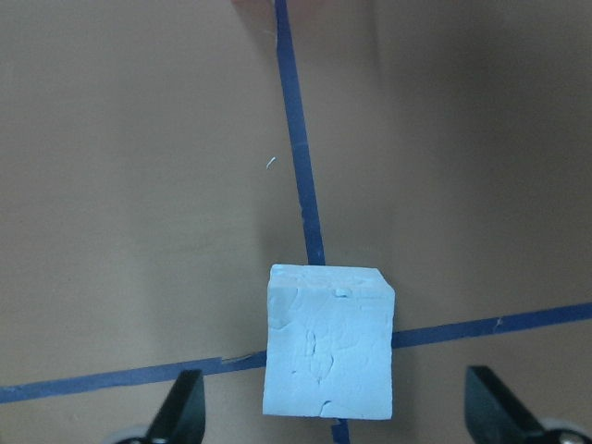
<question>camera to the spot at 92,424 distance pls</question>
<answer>Around 10 in.</answer>
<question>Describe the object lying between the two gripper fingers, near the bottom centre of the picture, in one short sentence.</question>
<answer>It is a pale, light-blue or white block-like object with a slightly creased surface.</answer>
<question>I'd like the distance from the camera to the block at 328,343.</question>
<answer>That's 8 in.</answer>
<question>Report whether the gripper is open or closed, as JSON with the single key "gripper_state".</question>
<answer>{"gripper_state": "open"}</answer>
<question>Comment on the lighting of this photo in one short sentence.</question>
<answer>The lighting is rather dim, with soft shadows across the brownish-grey surface.</answer>
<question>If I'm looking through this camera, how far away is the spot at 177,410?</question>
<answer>5 in from the camera.</answer>
